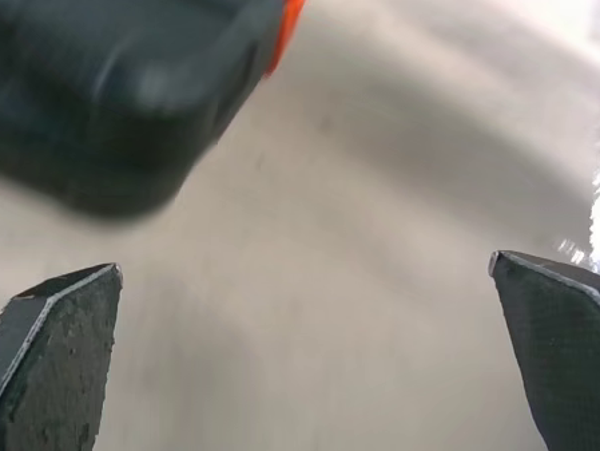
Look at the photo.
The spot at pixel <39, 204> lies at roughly 17 centimetres from the camera.
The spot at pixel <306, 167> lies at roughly 24 centimetres from the camera.
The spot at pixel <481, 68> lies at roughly 39 centimetres from the camera.
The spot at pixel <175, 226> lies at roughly 19 centimetres from the camera.
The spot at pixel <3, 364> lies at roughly 6 centimetres from the camera.
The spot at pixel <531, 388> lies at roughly 9 centimetres from the camera.
